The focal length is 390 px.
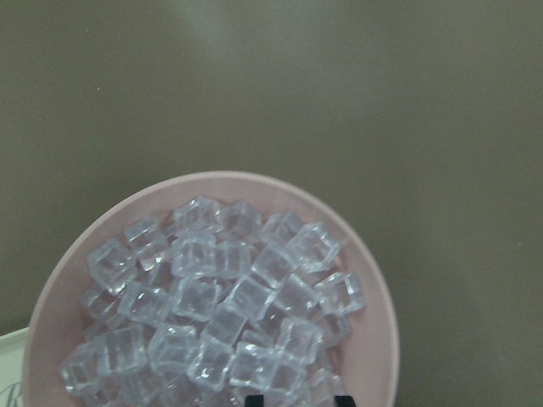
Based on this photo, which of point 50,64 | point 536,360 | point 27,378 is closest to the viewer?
point 27,378

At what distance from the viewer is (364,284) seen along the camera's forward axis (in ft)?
0.836

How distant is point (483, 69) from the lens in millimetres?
371

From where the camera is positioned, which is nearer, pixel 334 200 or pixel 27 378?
pixel 27 378

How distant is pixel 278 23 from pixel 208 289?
0.841ft

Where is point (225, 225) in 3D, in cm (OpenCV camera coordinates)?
(-2.9, 1.2, 24.3)

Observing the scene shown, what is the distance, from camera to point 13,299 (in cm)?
30.2

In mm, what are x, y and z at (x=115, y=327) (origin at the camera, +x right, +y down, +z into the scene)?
(-92, 72, 233)

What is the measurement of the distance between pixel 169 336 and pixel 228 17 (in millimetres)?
283

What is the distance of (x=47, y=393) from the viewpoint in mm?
209

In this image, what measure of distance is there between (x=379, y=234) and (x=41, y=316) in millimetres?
249

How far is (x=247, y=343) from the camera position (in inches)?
9.60

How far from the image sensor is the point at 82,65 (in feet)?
1.131

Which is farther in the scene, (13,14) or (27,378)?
(13,14)

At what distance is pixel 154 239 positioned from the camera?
239mm

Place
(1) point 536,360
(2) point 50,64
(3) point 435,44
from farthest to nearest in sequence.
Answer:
(3) point 435,44 → (2) point 50,64 → (1) point 536,360

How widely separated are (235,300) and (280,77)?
0.208 metres

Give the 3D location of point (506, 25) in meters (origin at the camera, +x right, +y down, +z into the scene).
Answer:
(0.229, -0.176, 0.382)

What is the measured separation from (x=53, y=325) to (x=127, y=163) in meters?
0.154

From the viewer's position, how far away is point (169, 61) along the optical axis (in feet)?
1.152

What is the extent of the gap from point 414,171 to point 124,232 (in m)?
0.245

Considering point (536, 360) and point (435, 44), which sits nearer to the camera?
point (536, 360)

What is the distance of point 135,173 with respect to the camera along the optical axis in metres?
0.329
